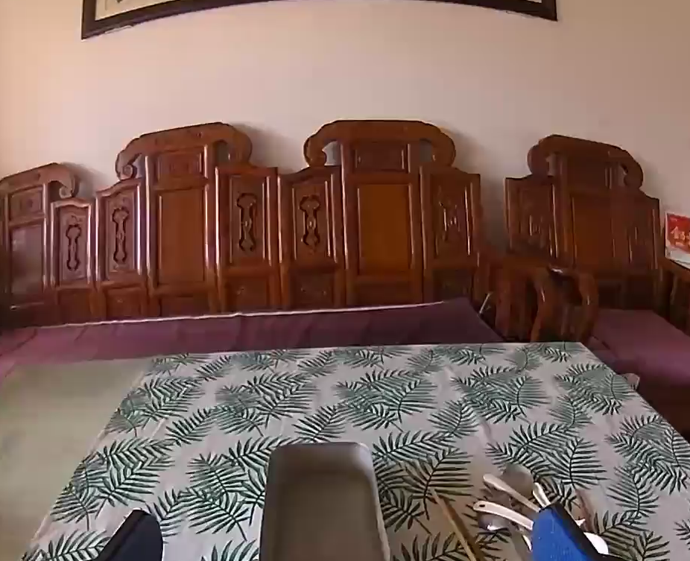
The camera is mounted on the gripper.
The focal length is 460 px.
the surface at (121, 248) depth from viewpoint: 1.56 m
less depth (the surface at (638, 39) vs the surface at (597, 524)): the surface at (597, 524)
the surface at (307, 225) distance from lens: 1.57 m
